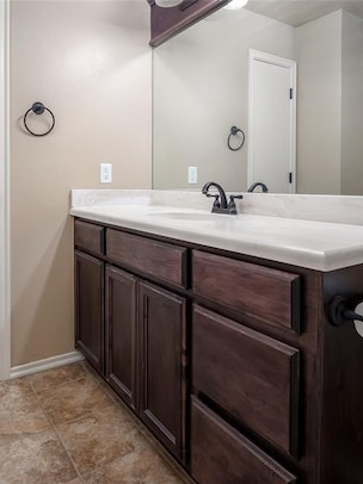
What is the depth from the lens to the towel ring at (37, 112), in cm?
201.8
